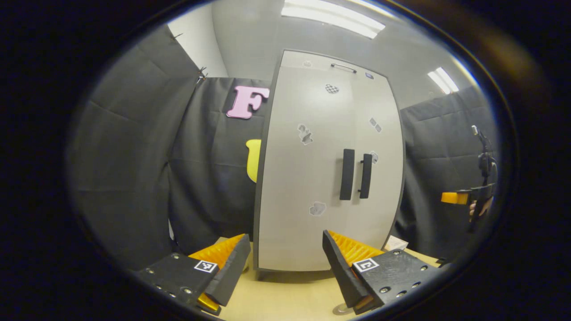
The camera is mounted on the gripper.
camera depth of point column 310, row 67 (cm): 38.4
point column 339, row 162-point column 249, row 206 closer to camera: point column 339, row 162
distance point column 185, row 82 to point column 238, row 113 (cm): 53.0
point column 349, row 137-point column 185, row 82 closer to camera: point column 349, row 137
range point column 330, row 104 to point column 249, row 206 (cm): 65.4
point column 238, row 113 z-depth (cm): 79.6
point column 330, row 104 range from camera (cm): 37.6
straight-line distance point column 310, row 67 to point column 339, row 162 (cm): 37.8
